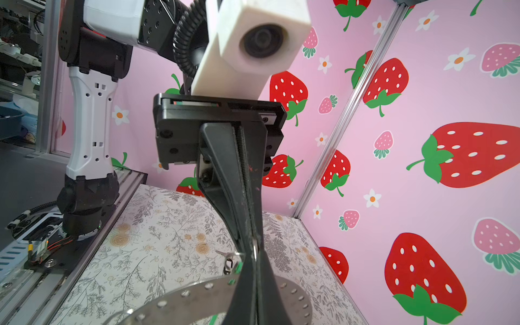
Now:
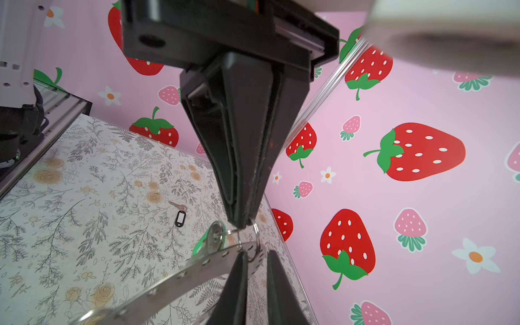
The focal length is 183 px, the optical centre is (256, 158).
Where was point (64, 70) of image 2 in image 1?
[128, 153]
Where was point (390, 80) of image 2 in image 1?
[411, 89]
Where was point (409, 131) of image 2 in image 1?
[451, 132]
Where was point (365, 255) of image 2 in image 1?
[448, 288]
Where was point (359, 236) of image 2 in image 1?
[432, 263]
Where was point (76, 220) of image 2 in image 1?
[141, 276]
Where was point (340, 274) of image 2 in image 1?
[422, 317]
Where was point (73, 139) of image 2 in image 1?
[135, 206]
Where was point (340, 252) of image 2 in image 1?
[413, 288]
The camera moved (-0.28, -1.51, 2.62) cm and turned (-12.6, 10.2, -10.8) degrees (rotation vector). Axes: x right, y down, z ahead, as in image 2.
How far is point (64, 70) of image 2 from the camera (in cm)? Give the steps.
In image 1: (128, 153)
Lens distortion: small
Corrected for the turn = (128, 153) rotated by (12.6, -10.2, 10.8) degrees = (72, 74)
Shift in x = 72 − 64 = 8 px, too small to triangulate
Depth ≈ 53.4 cm
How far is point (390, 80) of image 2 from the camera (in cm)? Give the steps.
In image 1: (411, 89)
Lens distortion: small
Corrected for the turn = (411, 89) rotated by (12.6, -10.2, 10.8) degrees = (385, 79)
Shift in x = 385 − 390 = -5 px, too small to triangulate
Depth ≈ 63.0 cm
